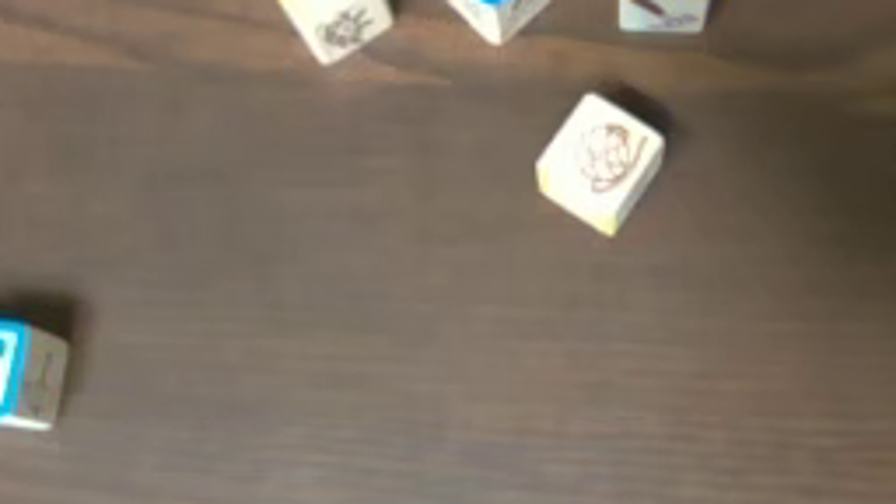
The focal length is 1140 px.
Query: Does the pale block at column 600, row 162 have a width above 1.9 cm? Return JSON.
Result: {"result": true}
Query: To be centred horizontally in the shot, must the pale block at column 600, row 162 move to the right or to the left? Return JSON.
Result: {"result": "left"}
